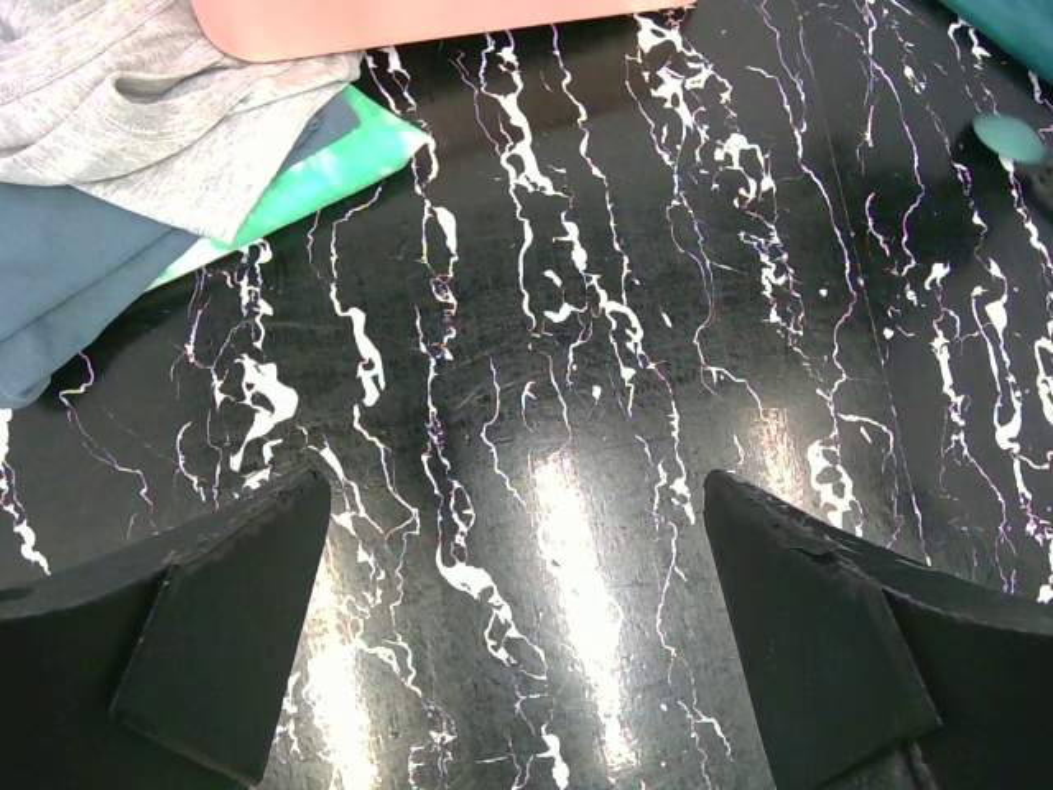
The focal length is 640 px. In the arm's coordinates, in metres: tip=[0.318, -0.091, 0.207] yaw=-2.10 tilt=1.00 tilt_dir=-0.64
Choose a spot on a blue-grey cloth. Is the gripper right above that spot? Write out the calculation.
Blue-grey cloth: at (83, 255)
Going straight down, the gripper lands at: (463, 481)
Offset right in the picture ≈ -0.175 m
Offset up in the picture ≈ 0.098 m
Picture right, in the arm's axes = (cos(yaw), sin(yaw)) = (cos(-2.10), sin(-2.10)) = (-0.505, -0.863)
Picture up, in the arm's axes = (-sin(yaw), cos(yaw)) = (0.863, -0.505)
Move = offset right × picture right + offset up × picture up = -0.175 × (-0.505, -0.863) + 0.098 × (0.863, -0.505) = (0.173, 0.102) m
New position = tip + move = (0.318, -0.091) + (0.173, 0.102) = (0.491, 0.011) m
Distance to move = √(0.173² + 0.102²) = 0.201 m
Lined up (within 0.02 m)? 0.201 ≥ 0.02, so no
